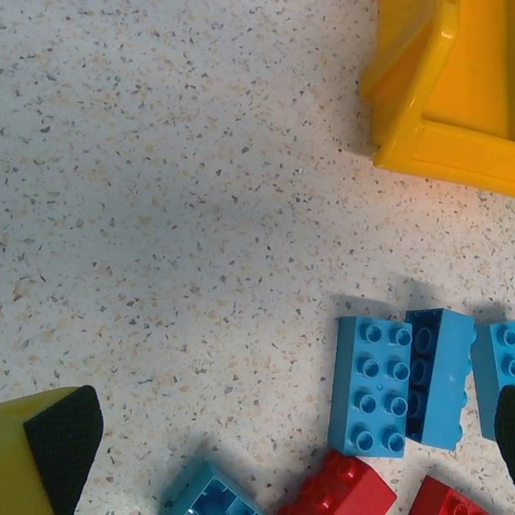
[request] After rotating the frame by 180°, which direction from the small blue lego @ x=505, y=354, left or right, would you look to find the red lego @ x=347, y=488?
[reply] right
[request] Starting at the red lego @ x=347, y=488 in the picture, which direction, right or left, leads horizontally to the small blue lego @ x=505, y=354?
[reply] right
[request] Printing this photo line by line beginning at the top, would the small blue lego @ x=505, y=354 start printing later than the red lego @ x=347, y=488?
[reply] no
